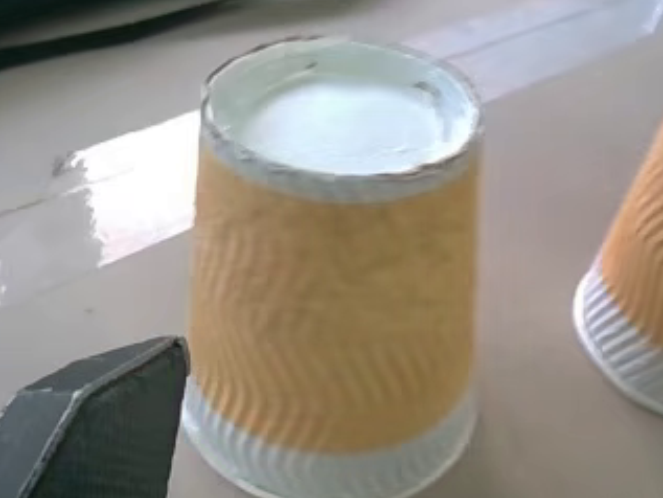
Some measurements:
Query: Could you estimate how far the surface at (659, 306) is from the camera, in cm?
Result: 21.0 cm
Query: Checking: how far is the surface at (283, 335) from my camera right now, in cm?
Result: 16.1 cm
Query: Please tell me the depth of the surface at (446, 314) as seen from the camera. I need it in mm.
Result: 170 mm
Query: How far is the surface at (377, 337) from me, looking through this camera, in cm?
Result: 16.3 cm
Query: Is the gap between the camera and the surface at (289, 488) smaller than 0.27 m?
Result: Yes
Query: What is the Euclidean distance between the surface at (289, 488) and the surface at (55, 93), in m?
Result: 0.207 m
